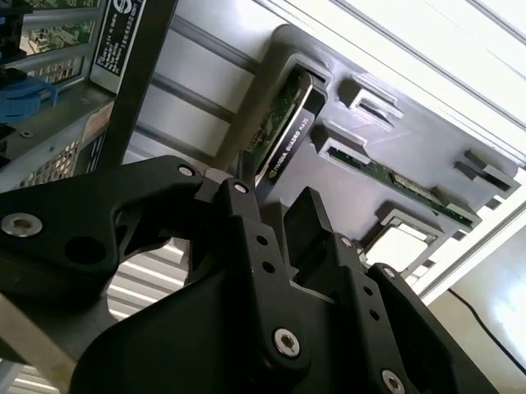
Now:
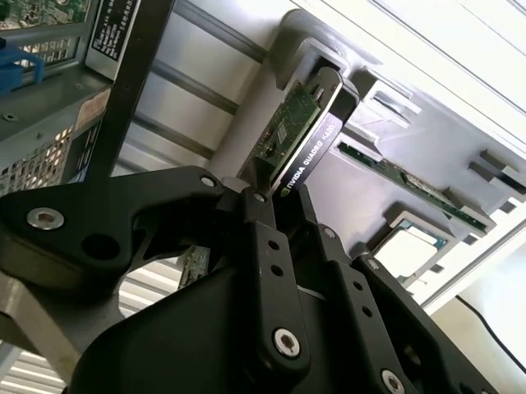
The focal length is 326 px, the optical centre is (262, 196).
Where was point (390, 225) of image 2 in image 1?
[381, 223]
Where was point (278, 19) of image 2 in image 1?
[269, 34]
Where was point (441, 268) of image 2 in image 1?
[433, 263]
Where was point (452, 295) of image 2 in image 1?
[444, 288]
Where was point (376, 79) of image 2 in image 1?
[362, 86]
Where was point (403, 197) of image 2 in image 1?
[392, 196]
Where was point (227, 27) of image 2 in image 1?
[221, 41]
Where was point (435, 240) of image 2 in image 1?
[425, 236]
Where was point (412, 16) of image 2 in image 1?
[394, 27]
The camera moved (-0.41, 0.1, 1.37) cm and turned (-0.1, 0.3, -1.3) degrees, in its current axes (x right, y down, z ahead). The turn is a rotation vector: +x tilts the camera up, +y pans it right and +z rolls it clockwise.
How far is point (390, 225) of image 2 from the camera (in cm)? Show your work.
Match in image 1: (381, 223)
Lens distortion: small
With the camera's turn undone = (381, 223) rotated by (0.1, -0.3, 1.3) degrees = (378, 225)
Parallax in x = 378 - 390 = -12 px
Pixels from centre = 378 - 262 = 116 px
Depth = (focal length × move right - pixels from centre × move ahead) / parallax = (326 × (-0.41) - 116 × 1.37) / (-12) = (-133.66 - 158.92) / (-12) = -292.58 / (-12) = 24.4 cm
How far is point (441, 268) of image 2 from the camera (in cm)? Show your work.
Match in image 1: (433, 263)
Lens distortion: small
With the camera's turn undone = (433, 263) rotated by (0.1, -0.3, 1.3) degrees = (429, 266)
Parallax in x = 429 - 441 = -12 px
Pixels from centre = 429 - 262 = 167 px
Depth = (focal length × move right - pixels from centre × move ahead) / parallax = (326 × (-0.41) - 167 × 1.37) / (-12) = (-133.66 - 228.79) / (-12) = -362.45 / (-12) = 30.2 cm
